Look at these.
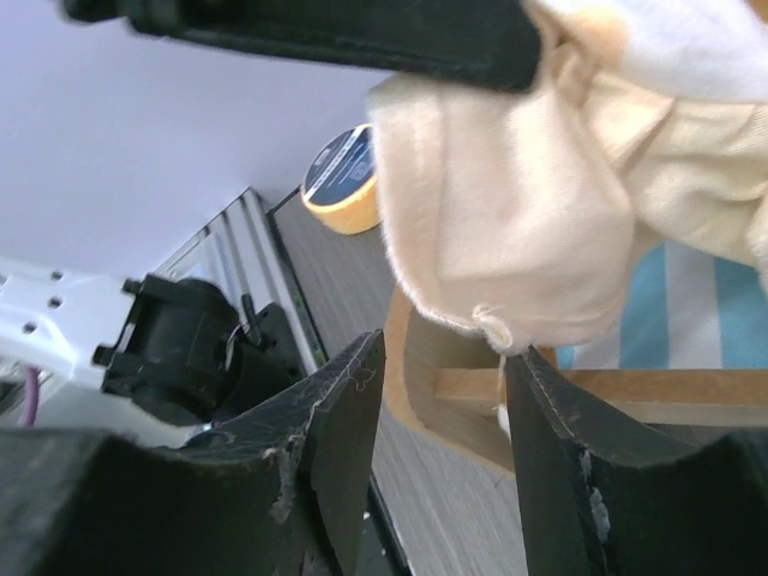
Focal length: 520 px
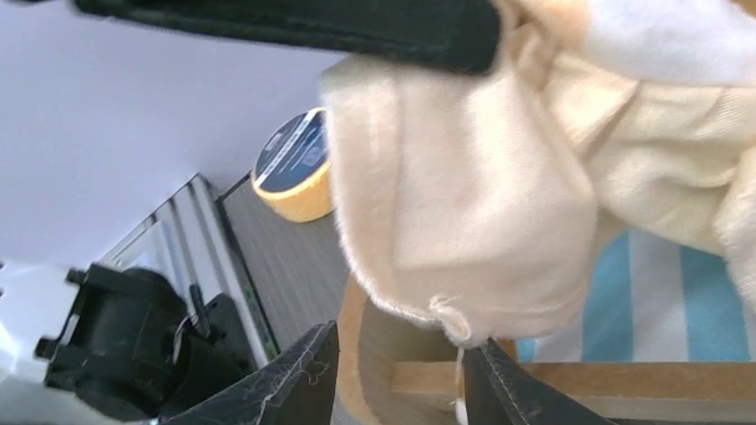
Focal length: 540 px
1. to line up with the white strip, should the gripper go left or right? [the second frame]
right
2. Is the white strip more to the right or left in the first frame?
right
